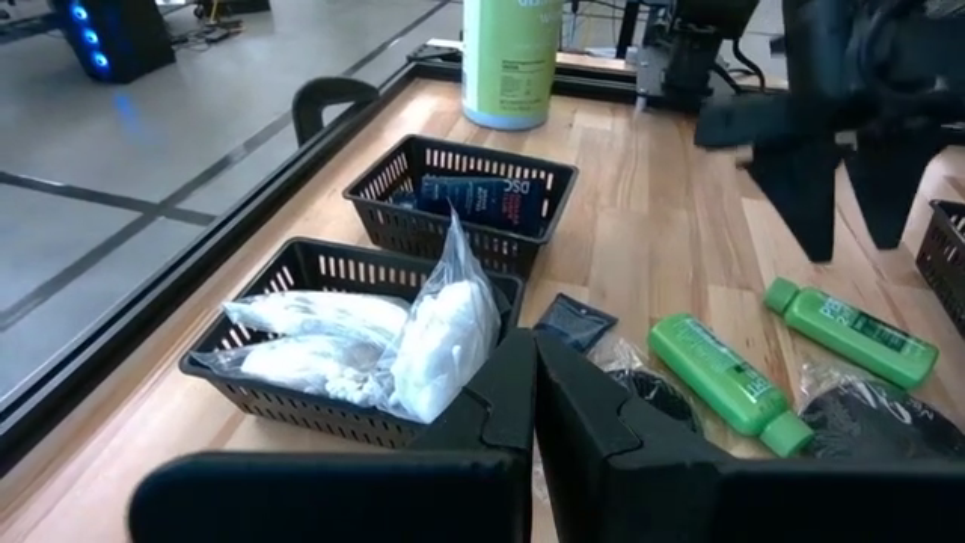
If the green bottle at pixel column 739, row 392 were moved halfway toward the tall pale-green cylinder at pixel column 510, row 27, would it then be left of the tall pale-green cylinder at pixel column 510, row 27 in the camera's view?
no
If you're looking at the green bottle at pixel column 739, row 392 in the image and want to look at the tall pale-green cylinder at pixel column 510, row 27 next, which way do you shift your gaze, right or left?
left
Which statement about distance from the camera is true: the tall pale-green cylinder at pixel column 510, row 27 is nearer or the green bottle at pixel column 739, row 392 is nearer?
the green bottle is nearer
